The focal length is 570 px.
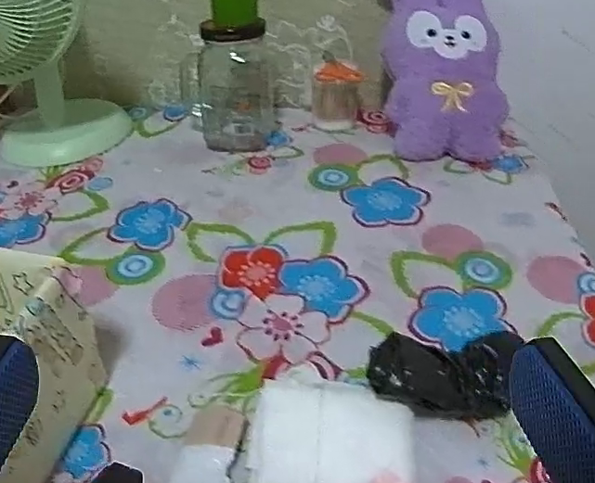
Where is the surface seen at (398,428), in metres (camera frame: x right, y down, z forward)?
(0.056, 0.104, 0.301)

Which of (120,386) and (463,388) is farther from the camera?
(120,386)

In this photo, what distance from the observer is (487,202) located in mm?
530

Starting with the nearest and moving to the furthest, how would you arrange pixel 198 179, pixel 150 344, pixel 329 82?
pixel 150 344
pixel 198 179
pixel 329 82

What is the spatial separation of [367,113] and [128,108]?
0.33 meters

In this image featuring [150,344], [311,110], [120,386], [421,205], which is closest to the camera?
[120,386]

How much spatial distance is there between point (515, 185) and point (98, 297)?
41.3cm

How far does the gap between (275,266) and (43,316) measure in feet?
0.71

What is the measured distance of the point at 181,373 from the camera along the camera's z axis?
0.36m

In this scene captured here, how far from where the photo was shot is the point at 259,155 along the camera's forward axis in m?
0.62

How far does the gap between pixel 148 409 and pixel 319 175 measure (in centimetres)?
32.0

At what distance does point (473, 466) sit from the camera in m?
0.30

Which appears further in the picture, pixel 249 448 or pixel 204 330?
pixel 204 330

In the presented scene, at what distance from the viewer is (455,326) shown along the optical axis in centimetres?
39.3

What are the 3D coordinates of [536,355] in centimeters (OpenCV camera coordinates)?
(4.6, 2.3, 10.4)

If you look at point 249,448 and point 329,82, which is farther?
point 329,82

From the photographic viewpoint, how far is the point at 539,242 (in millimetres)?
474

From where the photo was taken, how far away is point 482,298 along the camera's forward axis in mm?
419

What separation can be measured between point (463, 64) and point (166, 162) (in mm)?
340

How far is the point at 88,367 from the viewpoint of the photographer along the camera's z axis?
32.4cm

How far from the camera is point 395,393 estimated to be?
303 millimetres

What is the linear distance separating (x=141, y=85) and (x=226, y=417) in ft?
1.84

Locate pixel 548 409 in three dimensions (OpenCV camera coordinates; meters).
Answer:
(0.046, 0.032, 0.095)
